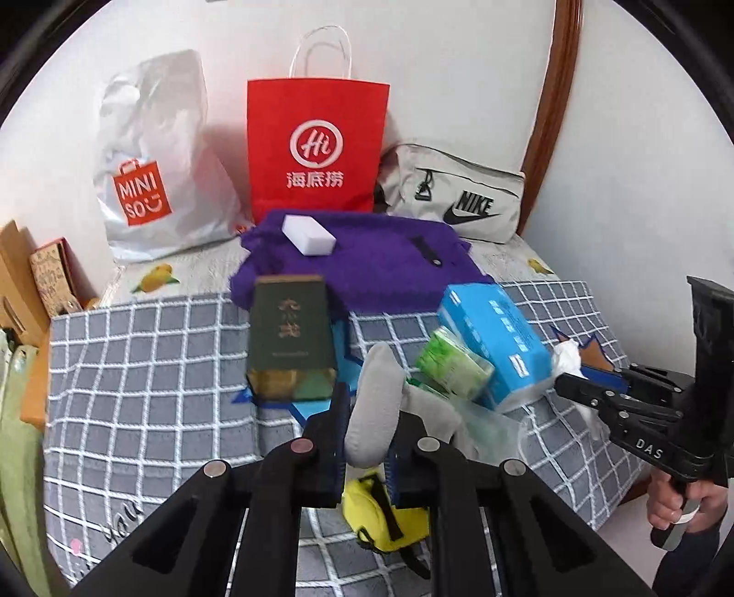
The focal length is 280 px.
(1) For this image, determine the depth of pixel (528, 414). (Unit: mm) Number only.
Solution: 277
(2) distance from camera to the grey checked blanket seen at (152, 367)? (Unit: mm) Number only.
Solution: 252
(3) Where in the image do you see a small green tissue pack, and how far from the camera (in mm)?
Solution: (453, 362), 268 millimetres
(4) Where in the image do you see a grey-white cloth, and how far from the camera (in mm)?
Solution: (371, 404), 92 millimetres
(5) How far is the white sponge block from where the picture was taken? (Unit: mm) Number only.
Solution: 395
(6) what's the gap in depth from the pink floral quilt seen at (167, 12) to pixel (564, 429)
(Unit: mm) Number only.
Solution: Not found
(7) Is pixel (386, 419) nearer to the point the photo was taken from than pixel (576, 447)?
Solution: Yes
